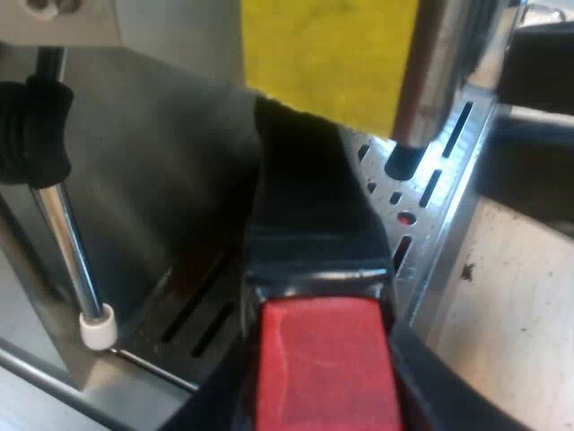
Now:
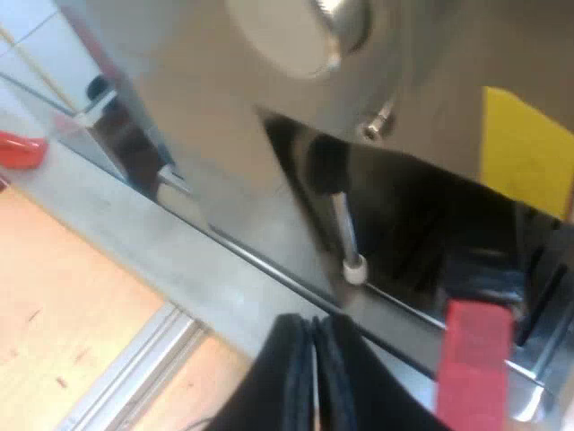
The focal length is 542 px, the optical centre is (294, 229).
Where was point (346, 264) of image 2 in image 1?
[82, 318]
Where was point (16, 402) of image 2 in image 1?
out of view
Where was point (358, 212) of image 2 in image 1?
[102, 240]
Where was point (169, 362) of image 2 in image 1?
out of view
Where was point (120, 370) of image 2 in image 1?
out of view
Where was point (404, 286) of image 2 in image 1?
[176, 351]
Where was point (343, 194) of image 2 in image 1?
[56, 188]
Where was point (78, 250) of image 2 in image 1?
out of view
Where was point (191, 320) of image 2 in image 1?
out of view
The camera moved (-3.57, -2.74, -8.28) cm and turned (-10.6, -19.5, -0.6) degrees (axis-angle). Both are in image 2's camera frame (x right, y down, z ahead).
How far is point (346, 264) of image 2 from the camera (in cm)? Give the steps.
Same point in image 1: (82, 318)
Lens distortion: small
Without the rotation = (82, 318) rotated by (10.6, 19.5, 0.6) degrees = (278, 212)
Parallax in x = 278 - 346 = -68 px
Pixels from centre = 278 - 294 = -16 px
Depth = (focal length * move right - pixels from centre * move ahead) / parallax = (542 * (-3.57) - (-16) * (-8.28)) / (-68) = (-1934.94 - 132.48) / (-68) = -2067.42 / (-68) = 30.4 cm
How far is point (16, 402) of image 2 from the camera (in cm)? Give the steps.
Same point in image 1: out of view, so can't triangulate
Estimated depth: about 40.5 cm
